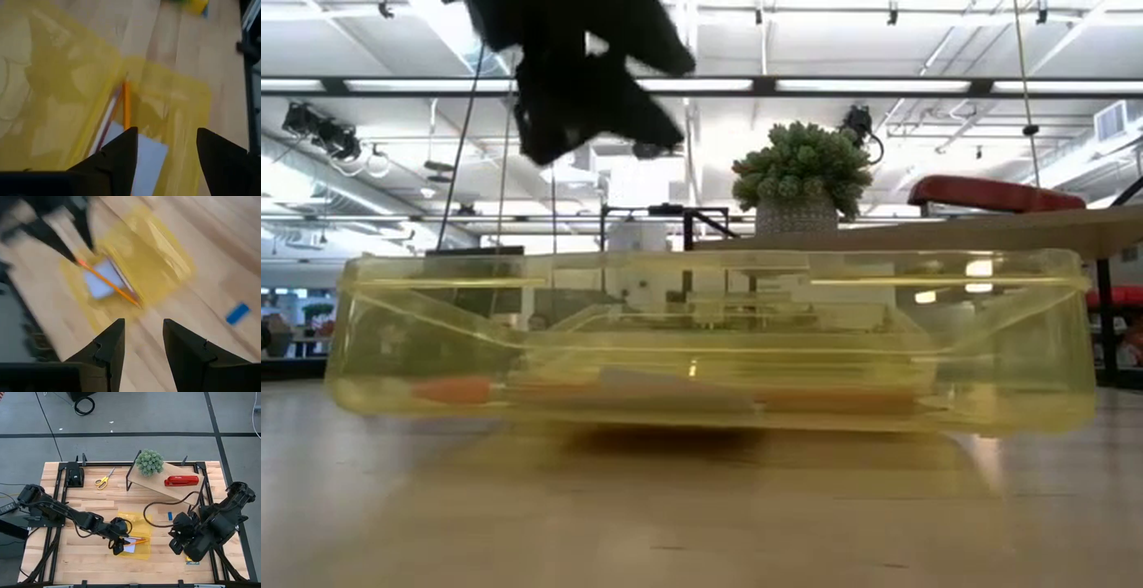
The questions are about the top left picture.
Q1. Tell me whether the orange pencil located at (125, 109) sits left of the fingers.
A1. Yep.

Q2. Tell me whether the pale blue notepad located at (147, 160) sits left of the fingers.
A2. Yep.

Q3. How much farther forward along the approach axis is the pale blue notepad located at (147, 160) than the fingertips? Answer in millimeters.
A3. 99 millimeters.

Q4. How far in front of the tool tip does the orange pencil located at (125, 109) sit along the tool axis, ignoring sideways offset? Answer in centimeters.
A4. 13.0 centimeters.

